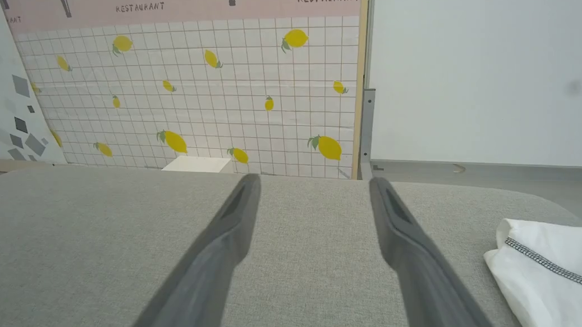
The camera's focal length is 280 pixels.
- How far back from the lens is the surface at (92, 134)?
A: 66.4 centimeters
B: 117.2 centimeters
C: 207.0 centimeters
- B
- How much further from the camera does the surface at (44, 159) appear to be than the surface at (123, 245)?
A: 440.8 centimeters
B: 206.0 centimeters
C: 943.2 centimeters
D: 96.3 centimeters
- D
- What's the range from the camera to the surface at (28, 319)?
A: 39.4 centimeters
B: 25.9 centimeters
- B
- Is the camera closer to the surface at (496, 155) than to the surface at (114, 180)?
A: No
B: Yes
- A
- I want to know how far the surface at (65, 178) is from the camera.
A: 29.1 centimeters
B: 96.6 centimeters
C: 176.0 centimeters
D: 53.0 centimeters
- D
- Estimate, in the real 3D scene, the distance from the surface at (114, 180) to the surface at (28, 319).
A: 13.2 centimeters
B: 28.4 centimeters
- B
